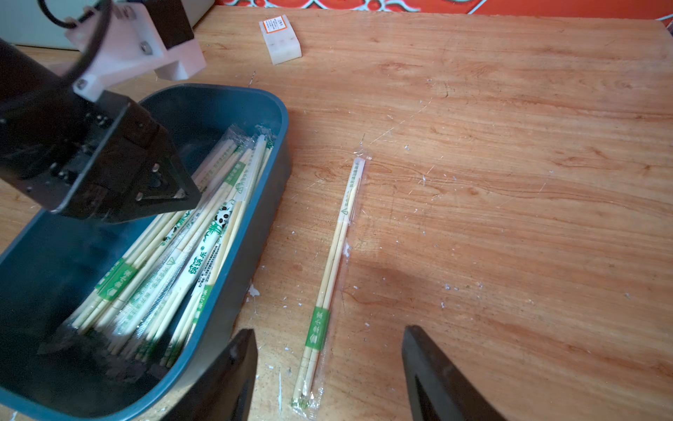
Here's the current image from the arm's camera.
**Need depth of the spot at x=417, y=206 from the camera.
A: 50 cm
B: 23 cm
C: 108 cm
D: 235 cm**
B: 23 cm

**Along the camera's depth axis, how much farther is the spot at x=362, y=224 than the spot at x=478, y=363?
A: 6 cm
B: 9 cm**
A: 6 cm

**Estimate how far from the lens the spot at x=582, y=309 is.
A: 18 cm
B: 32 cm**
A: 18 cm

